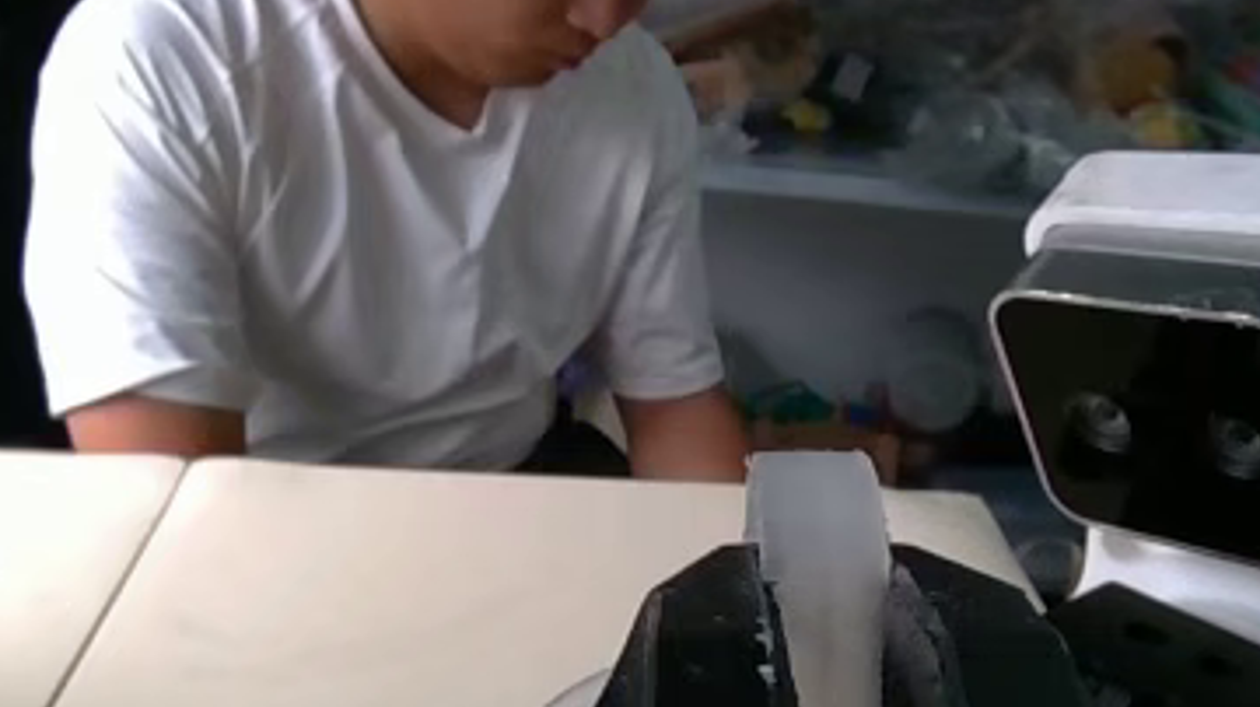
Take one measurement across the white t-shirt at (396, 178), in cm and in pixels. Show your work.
True span ≈ 44.1 cm
Endpoints: (36, 165), (694, 189)
Span in the image = √((694 − 36)² + (189 − 165)²) = 658 px
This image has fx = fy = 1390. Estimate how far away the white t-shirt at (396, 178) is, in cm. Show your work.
Depth = focal length × true span ÷ span in the image = 1390 × 44.1 ÷ 658 = 93.2 cm
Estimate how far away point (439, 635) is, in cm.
53.7
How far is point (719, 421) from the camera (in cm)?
108.7
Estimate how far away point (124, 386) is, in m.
0.802
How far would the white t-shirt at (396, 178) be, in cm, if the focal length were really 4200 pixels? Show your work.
Depth = focal length × true span ÷ span in the image = 4200 × 44.1 ÷ 658 = 281.5 cm
